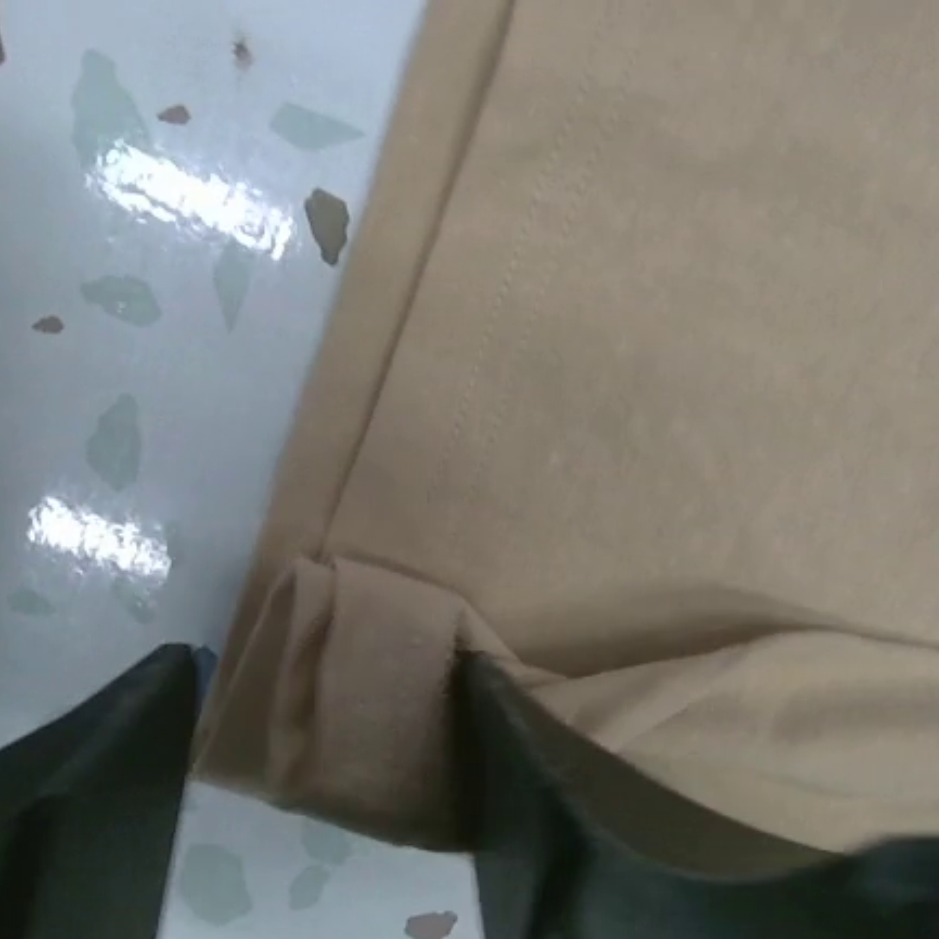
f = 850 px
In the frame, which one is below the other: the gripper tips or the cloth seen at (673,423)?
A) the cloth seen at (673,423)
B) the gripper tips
B
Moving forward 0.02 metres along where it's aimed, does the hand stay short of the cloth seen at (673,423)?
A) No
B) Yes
B
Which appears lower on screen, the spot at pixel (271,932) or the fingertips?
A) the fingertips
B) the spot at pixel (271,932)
B
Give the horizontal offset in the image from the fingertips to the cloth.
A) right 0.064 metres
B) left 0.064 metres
A
